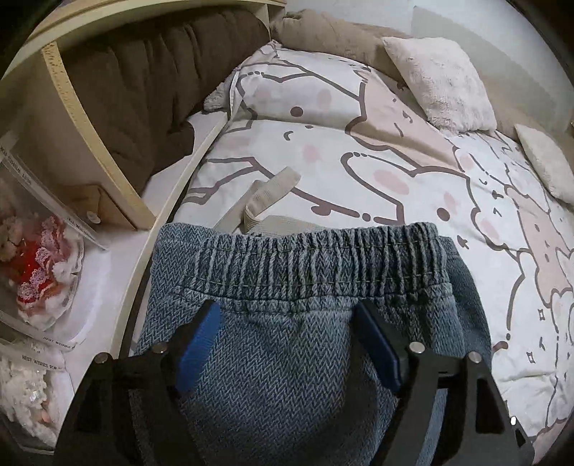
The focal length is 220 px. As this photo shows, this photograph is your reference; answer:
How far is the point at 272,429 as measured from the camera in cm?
7.6

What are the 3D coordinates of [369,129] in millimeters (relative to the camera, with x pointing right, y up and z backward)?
(161, 220, -355)

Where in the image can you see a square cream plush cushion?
[441, 82]

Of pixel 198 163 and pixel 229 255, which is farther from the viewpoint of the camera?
pixel 198 163

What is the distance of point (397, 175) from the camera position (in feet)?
1.056

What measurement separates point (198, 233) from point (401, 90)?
28.79 inches

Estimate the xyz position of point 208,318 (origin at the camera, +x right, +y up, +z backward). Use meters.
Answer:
(-0.034, -0.032, -0.089)

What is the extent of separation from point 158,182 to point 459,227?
470mm

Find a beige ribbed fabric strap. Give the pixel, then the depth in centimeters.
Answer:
(267,197), 28.1 centimeters

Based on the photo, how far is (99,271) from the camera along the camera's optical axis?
0.655 ft

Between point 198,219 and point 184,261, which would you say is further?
point 198,219

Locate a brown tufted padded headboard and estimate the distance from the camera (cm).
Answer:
(143, 93), 17.6 cm

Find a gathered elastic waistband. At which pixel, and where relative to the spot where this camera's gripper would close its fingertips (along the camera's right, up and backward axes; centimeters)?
(301, 286), offset (0.9, 1.3, 1.8)

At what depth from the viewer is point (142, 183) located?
0.234 meters

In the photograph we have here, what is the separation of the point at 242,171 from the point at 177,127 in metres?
0.133

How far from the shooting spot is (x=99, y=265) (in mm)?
203

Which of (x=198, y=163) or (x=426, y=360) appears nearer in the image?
(x=426, y=360)

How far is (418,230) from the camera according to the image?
0.110m

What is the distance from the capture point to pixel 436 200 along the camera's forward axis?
30.0 centimetres

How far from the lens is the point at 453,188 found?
1.035 feet

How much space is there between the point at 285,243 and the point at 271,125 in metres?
0.335
